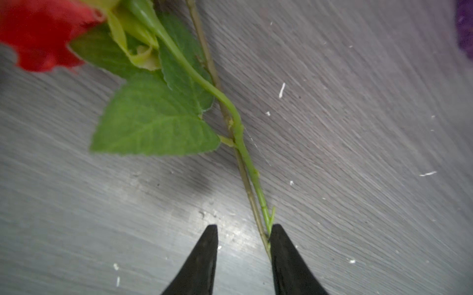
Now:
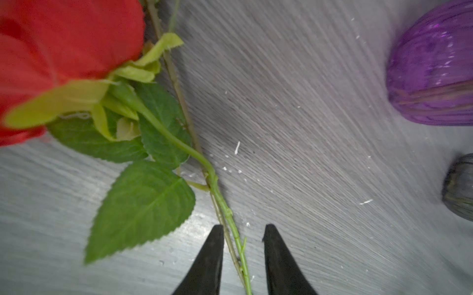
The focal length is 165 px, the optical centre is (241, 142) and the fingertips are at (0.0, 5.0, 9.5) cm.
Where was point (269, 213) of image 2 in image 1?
[315, 173]
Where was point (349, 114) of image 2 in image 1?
[410, 60]
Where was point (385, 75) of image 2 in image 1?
[455, 13]
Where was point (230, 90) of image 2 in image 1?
[275, 21]
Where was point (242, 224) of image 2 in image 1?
[286, 182]
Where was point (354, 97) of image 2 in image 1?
[416, 39]
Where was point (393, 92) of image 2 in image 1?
[466, 32]
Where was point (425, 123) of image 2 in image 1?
out of view
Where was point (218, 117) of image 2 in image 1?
[263, 53]
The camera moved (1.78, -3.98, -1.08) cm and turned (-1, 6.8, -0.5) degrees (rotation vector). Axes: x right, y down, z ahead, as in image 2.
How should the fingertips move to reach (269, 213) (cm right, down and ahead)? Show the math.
Same point in image 1: (315, 173)
Lens distortion: small
Without the rotation = (315, 173) rotated by (1, -6.8, 0.5) degrees = (292, 169)
Disparity in y = 169 - 213 = -44 px
Pixels from centre = 169 - 142 = 27 px
Depth = (focal length * move down - pixels from centre * move ahead) / disparity = (165 * (-3.98) - 27 * (-1.08)) / (-44) = (-656.7 - (-29.16)) / (-44) = -627.54 / (-44) = 14.3 cm
Right of the camera ≈ 2.5 cm
Down from the camera ≈ 5.8 cm
From the fingertips = (right, down, depth) - fingertips = (2.5, 5.8, 14.3) - (0.0, 5.0, 9.5) = (2.5, 0.8, 4.8) cm
Between the fingers? no
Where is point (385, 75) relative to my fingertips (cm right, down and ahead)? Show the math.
Same point in image 1: (455, 13)
Lens distortion: small
Without the rotation = (455, 13) rotated by (1, -6.8, 0.5) degrees = (412, 27)
Disparity in y = 27 - 75 = -48 px
Pixels from centre = 27 - 142 = -115 px
Depth = (focal length * move down - pixels from centre * move ahead) / disparity = (165 * (-3.98) - (-115) * (-1.08)) / (-48) = (-656.7 - 124.2) / (-48) = -780.9 / (-48) = 16.3 cm
Right of the camera ≈ 14.3 cm
Down from the camera ≈ -6.2 cm
From the fingertips = (right, down, depth) - fingertips = (14.3, -6.2, 16.3) - (0.0, 5.0, 9.5) = (14.3, -11.2, 6.8) cm
Between the fingers? no
